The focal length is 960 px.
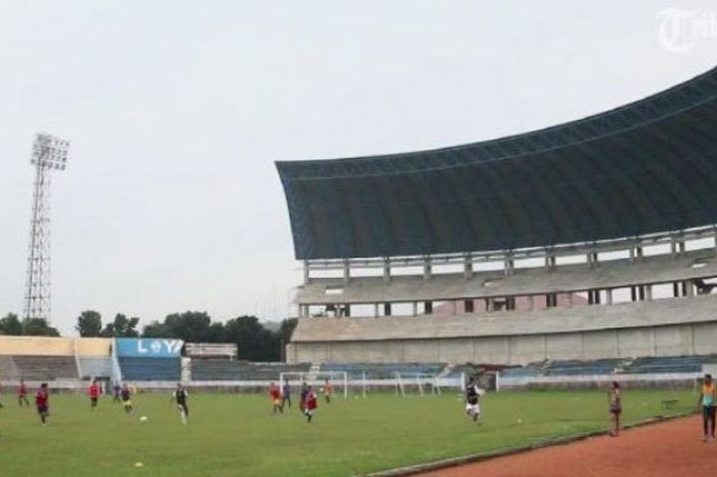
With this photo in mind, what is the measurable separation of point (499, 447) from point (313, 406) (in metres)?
16.0

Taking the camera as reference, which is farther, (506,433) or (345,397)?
(345,397)

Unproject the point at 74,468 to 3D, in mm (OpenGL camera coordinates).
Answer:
(-6614, -5339, -22359)

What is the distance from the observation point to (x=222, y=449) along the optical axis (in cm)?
2683

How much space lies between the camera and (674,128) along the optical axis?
7731 cm

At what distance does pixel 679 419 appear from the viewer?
119 feet

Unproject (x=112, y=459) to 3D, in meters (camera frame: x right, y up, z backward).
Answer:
(-6.31, -5.64, -24.62)

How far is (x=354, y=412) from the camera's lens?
4803cm

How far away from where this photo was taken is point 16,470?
2225cm

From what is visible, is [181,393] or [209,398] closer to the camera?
[181,393]

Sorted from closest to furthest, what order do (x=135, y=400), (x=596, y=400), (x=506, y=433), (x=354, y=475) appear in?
(x=354, y=475) < (x=506, y=433) < (x=596, y=400) < (x=135, y=400)

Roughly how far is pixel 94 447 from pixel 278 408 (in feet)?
79.2

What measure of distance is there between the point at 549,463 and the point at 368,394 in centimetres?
5764

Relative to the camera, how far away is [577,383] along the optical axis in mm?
70438

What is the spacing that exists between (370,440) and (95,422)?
1823 cm

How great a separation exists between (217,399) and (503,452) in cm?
4935

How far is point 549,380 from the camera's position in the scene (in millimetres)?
72750

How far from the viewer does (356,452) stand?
81.7 ft

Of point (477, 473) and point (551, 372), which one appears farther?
point (551, 372)

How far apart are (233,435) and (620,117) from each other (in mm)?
56071

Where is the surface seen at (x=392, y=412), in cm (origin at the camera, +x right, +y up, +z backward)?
(167, -847, -4675)

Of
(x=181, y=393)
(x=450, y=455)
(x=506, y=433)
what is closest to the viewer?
(x=450, y=455)

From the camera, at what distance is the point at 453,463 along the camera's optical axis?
22.1m
